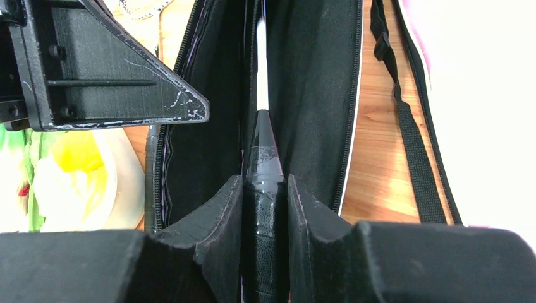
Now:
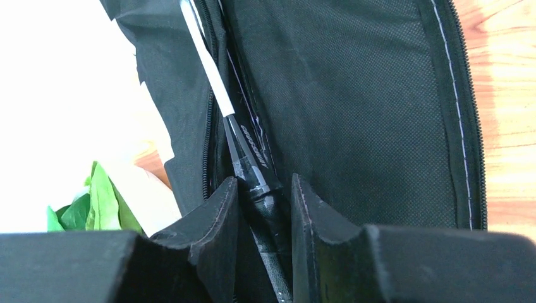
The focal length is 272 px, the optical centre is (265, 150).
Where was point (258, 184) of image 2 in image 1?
moved
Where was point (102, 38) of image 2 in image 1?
out of view
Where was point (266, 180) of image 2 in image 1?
moved
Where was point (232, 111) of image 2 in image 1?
moved
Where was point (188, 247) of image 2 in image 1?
on the gripper
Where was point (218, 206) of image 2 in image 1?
on the gripper
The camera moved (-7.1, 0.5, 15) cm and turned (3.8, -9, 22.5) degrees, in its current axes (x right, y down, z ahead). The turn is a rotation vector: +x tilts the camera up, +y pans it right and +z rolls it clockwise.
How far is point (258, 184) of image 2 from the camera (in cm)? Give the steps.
Match in image 1: it moved, so can't triangulate
Estimated depth: about 13.4 cm
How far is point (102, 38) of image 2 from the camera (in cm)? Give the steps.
Match in image 1: out of view, so can't triangulate
Estimated depth: about 49.0 cm
